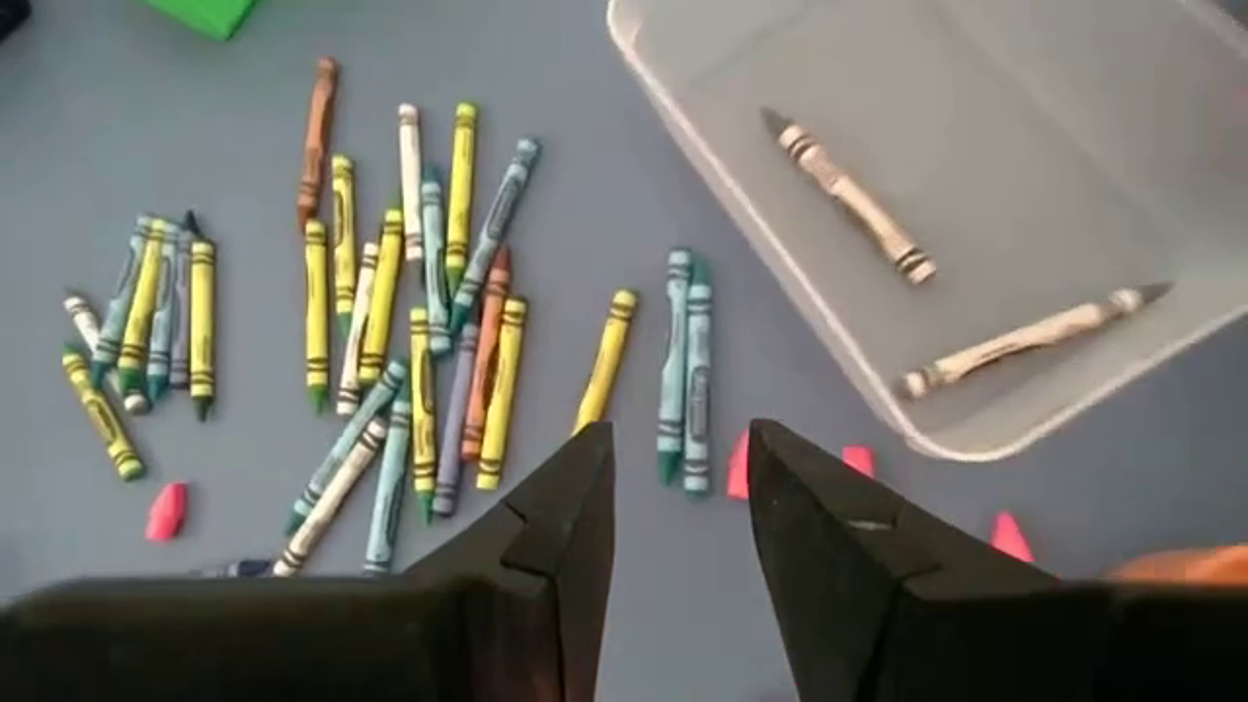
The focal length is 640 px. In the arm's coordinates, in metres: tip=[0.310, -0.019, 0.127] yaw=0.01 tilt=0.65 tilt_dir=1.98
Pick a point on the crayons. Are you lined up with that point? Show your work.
Crayons: pixel (383, 307)
Spot straight below the gripper: (757, 475)
Offset right in the picture ≈ -0.157 m
Offset up in the picture ≈ 0.074 m
Picture right, in the arm's axes = (cos(yaw), sin(yaw)) = (cos(0.01), sin(0.01)) = (1.000, 0.010)
Picture up, in the arm's axes = (-sin(yaw), cos(yaw)) = (-0.010, 1.000)
Move = offset right * picture right + offset up * picture up = -0.157 * (1.000, 0.010) + 0.074 * (-0.010, 1.000) = (-0.158, 0.072) m
Goal = tip + move = (0.310, -0.019) + (-0.158, 0.072) = (0.152, 0.053) m
Length of the move = sqrt((-0.158)^2 + 0.072^2) = 0.174 m
Lined up (within 0.02 m)? 0.174 >= 0.02, so no
